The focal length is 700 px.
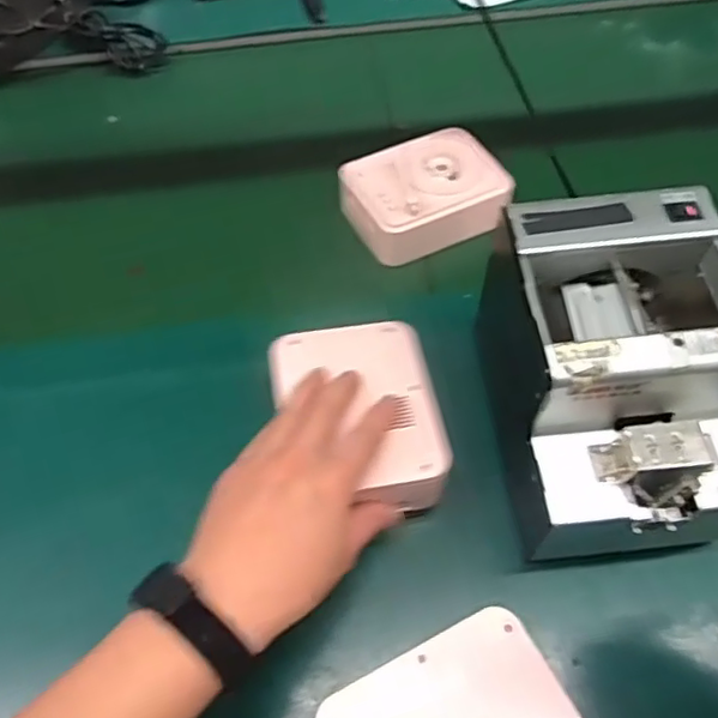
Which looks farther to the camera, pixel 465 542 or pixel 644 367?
pixel 465 542

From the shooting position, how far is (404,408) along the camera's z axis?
0.457m

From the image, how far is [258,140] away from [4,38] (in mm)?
289

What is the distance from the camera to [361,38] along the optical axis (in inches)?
31.17

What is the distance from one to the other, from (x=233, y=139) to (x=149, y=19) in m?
0.161

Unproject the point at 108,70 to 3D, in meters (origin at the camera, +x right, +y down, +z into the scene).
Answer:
(-0.276, -0.318, 0.772)

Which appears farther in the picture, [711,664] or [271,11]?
[271,11]

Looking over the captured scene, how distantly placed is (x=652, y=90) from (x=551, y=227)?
2.210 ft

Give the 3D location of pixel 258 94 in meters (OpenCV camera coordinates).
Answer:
(-0.118, -0.310, 0.824)

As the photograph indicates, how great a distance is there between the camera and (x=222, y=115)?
0.827m

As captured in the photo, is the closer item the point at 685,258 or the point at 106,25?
the point at 685,258

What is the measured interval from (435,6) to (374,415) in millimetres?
593

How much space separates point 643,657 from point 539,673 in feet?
0.302

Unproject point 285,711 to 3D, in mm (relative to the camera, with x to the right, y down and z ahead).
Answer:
(-44, 209, 417)

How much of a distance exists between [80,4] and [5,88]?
0.457 feet

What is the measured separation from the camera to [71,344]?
23.52 inches

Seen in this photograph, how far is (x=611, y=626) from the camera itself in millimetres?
436

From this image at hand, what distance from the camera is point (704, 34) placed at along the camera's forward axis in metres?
0.868

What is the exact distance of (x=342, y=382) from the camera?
1.477 ft

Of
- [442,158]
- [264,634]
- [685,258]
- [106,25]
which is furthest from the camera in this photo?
[106,25]

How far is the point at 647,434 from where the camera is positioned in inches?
15.44

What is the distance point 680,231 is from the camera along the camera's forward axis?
0.411 metres

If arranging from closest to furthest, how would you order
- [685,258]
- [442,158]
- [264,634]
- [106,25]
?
[264,634] → [685,258] → [442,158] → [106,25]
